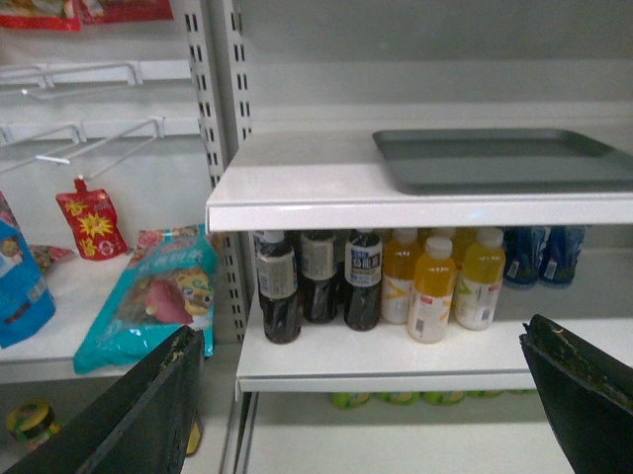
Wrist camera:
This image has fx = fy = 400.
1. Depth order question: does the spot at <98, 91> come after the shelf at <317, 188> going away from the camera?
yes
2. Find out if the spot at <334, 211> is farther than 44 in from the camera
no
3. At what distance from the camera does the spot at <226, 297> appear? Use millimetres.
975 mm
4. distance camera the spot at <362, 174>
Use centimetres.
55.3 cm
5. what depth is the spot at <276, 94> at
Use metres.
0.739 m
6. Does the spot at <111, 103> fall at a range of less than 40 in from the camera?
yes
